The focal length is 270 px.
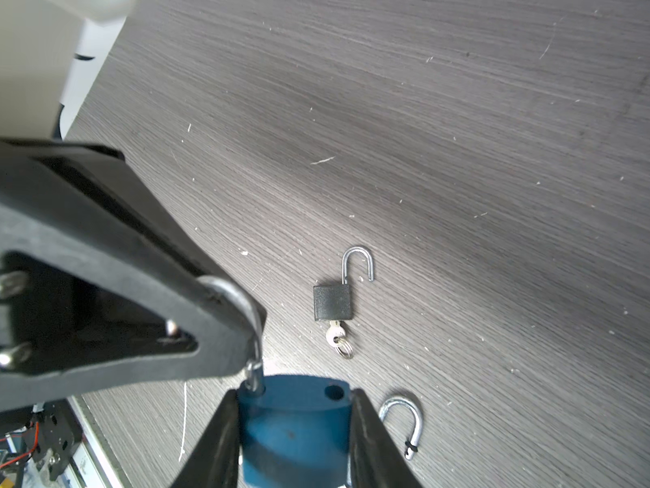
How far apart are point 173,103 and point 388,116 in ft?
0.92

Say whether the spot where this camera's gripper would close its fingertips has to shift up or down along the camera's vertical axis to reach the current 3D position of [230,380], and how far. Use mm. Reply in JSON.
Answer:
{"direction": "down", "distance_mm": 72}

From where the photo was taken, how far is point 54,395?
0.228ft

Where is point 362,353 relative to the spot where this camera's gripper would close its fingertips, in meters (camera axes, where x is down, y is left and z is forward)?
(0.033, -0.042, 0.136)

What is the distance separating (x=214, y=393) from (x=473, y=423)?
221 millimetres

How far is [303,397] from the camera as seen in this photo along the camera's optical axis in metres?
0.09

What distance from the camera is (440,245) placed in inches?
9.02

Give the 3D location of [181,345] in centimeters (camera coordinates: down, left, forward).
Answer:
(2.8, 4.3, 7.7)

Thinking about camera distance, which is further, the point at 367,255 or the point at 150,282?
the point at 367,255

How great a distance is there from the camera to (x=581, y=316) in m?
0.20

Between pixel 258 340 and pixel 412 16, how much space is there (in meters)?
0.32

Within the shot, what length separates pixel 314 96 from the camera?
0.29 metres

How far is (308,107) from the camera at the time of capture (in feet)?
0.94

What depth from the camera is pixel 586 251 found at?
206mm

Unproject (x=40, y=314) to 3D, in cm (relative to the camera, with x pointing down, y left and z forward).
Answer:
(1.9, 8.1, 6.8)

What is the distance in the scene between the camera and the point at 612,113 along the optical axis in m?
0.22

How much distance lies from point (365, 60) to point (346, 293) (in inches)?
8.44

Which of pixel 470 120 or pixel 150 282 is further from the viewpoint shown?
pixel 470 120

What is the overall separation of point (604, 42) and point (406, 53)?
13.7cm

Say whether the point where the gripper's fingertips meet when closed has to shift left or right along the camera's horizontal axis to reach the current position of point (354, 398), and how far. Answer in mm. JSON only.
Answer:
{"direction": "right", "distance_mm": 21}

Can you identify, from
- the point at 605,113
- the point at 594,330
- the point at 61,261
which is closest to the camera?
the point at 61,261

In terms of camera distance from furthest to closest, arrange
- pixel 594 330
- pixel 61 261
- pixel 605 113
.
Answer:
1. pixel 605 113
2. pixel 594 330
3. pixel 61 261

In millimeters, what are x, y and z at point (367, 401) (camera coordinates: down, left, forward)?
(47, -13, 88)

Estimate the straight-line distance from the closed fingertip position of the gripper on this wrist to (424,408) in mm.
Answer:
159

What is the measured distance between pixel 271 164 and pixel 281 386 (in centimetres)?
23.6

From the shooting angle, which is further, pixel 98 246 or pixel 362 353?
pixel 362 353

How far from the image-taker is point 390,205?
24.5 centimetres
